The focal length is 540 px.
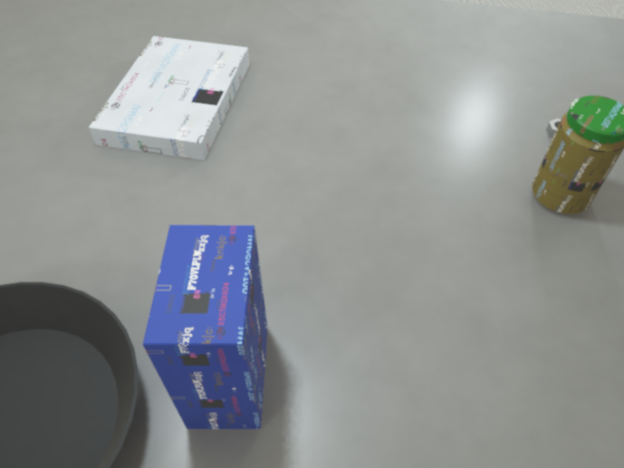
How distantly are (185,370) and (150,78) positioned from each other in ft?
1.606

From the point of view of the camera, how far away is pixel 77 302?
50.2 cm

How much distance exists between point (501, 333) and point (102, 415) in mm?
374

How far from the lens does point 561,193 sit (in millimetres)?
592

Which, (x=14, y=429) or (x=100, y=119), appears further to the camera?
(x=100, y=119)

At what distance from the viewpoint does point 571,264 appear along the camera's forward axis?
0.573 metres

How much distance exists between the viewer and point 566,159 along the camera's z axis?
0.563m

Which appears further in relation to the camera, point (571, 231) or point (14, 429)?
point (571, 231)

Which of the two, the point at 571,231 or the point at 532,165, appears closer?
the point at 571,231

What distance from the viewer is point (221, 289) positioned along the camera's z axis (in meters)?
0.368

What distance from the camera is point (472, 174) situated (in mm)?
660

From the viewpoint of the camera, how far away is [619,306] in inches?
21.26

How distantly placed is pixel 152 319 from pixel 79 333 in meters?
0.202

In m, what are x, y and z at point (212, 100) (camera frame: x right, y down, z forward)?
(-0.130, -0.174, 0.701)

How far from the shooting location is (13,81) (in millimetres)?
776

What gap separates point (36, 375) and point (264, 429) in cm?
21.3

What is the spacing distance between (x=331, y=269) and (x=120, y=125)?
326 millimetres

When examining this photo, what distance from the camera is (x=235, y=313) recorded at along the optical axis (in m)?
0.356

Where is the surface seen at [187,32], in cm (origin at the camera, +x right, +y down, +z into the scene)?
(-19.8, -32.3, 86.0)

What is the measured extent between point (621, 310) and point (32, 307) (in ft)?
1.900

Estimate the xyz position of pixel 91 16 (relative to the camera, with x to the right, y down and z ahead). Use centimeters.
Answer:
(-36.1, -35.7, 88.7)

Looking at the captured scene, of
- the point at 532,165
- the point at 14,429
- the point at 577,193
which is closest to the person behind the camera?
the point at 14,429

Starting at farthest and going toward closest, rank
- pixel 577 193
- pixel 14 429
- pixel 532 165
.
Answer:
pixel 532 165 → pixel 577 193 → pixel 14 429
